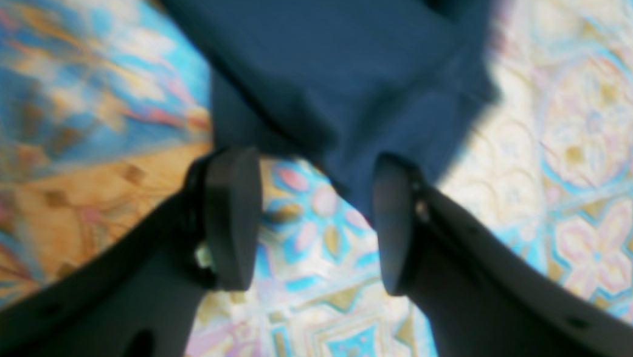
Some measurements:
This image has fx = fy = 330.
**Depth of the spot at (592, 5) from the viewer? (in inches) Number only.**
8.3

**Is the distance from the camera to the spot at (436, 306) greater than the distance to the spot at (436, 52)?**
No.

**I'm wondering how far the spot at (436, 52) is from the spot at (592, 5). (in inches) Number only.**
4.5

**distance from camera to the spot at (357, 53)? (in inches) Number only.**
6.7

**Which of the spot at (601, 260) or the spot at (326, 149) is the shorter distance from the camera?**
spot at (326, 149)

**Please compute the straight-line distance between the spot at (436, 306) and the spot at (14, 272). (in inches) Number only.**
6.7

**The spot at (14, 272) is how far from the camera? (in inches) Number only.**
5.4

